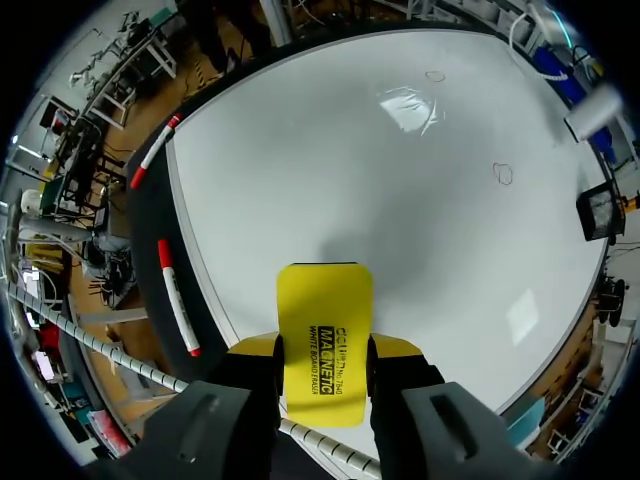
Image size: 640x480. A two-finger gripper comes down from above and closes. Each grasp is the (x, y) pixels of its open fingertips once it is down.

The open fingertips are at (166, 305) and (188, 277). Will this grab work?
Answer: Yes

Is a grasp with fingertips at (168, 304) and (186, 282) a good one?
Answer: Yes

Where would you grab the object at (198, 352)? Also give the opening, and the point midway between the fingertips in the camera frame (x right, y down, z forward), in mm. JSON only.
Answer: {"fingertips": [[167, 306], [190, 284]], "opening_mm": 57, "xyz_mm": [-174, 61, 199]}

